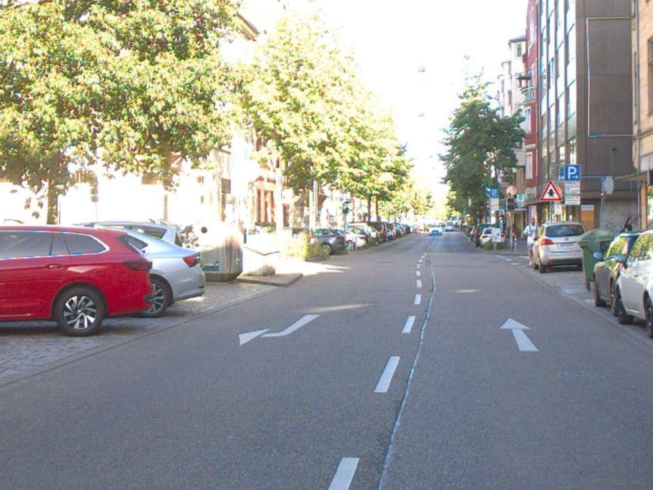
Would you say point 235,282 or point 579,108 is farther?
point 579,108

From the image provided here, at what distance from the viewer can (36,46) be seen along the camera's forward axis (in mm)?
22628

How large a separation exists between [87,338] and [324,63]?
122 feet

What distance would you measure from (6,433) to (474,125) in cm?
6550

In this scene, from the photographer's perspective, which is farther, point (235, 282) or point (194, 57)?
point (235, 282)

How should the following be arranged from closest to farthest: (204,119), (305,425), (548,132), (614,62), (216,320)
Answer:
(305,425) < (216,320) < (204,119) < (614,62) < (548,132)

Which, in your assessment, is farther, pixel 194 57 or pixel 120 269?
pixel 194 57

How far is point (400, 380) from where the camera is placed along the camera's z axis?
11.0 meters

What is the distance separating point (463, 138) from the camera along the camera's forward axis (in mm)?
72209

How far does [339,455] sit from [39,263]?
869 cm

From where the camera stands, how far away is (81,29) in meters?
22.8

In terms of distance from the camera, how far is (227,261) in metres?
28.3

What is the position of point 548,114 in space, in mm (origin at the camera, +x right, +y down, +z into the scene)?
(16267, -9095, 77846)

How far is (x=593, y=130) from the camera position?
5981 cm

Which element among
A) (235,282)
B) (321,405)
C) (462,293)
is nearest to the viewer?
(321,405)

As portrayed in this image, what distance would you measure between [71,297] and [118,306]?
674 mm

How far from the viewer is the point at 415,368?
1201 cm

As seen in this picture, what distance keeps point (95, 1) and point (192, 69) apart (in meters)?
2.58

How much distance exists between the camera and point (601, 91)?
59.7 m

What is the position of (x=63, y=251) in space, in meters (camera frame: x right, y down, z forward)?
(-3.68, 0.08, 15.04)

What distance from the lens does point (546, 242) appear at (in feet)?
115

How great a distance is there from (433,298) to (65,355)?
11896 millimetres

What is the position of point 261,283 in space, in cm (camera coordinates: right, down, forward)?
(-177, 99, 2908)
